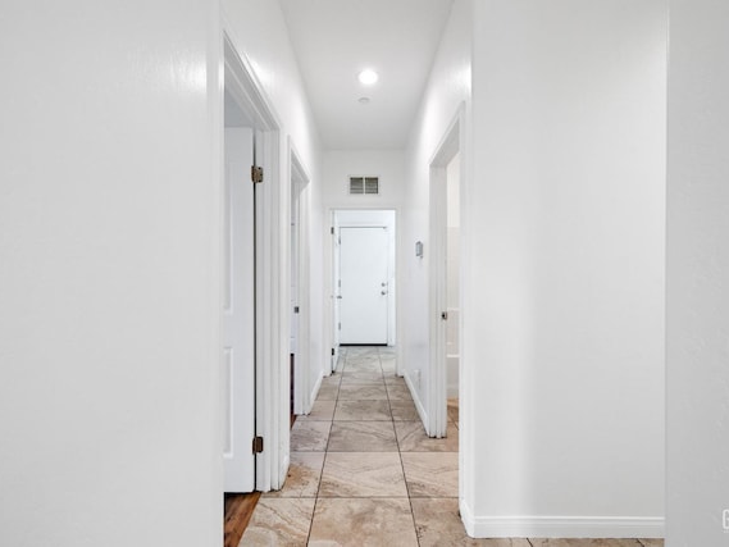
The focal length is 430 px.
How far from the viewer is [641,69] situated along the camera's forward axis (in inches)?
75.1

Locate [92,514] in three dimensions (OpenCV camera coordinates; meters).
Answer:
(-0.46, 0.40, 0.71)

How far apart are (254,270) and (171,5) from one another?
4.72 ft

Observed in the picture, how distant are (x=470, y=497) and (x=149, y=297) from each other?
67.5 inches

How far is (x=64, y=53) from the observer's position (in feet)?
2.08

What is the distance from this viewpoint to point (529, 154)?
190 centimetres

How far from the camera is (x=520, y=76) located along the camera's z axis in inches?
74.4

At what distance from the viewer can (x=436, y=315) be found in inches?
123

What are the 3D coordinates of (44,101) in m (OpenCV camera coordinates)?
(-0.45, -0.24, 0.60)

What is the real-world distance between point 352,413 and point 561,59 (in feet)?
9.71

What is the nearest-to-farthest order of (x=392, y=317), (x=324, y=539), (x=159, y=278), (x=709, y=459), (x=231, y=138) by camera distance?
(x=709, y=459), (x=159, y=278), (x=324, y=539), (x=231, y=138), (x=392, y=317)

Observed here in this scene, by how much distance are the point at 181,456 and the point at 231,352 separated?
121 centimetres

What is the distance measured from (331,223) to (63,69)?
434cm

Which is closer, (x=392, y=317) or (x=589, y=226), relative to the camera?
(x=589, y=226)

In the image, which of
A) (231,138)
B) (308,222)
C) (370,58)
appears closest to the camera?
(231,138)

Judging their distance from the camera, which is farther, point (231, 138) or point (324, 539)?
point (231, 138)

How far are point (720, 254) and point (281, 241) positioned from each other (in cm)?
199

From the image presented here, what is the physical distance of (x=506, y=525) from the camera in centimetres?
189

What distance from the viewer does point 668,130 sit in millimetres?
777

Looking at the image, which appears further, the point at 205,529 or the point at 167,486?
the point at 205,529

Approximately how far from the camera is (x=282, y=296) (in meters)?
2.39

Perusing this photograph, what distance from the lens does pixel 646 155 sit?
191 cm

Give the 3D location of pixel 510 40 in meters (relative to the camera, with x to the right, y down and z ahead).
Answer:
(0.64, -1.03, 1.88)
